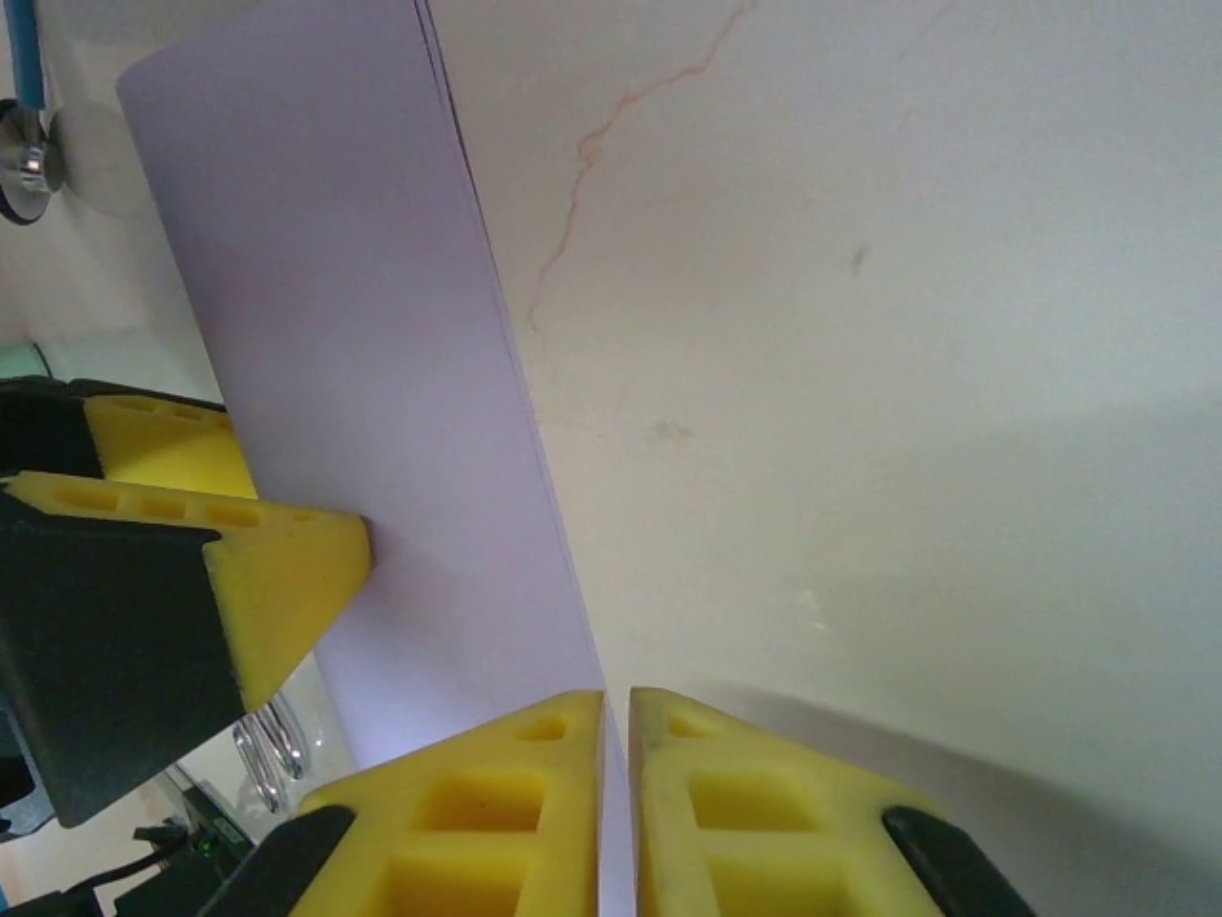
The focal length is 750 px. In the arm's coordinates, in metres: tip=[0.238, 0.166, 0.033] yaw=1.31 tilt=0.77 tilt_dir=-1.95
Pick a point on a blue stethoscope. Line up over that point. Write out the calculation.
Blue stethoscope: pixel (31, 163)
Spot straight below the gripper: (726, 649)
Error right in the picture ≈ -0.318 m
Error up in the picture ≈ 0.064 m
Picture right, in the arm's axes = (cos(yaw), sin(yaw)) = (cos(1.31), sin(1.31)) = (0.258, 0.966)
Picture up, in the arm's axes = (-sin(yaw), cos(yaw)) = (-0.966, 0.258)
Move = error right * picture right + error up * picture up = -0.318 * (0.258, 0.966) + 0.064 * (-0.966, 0.258) = (-0.144, -0.291) m
New position = tip + move = (0.238, 0.166) + (-0.144, -0.291) = (0.094, -0.125) m
Length of the move = sqrt((-0.144)^2 + (-0.291)^2) = 0.325 m
Lined up before moving (within 0.02 m)? 0.325 >= 0.02, so no
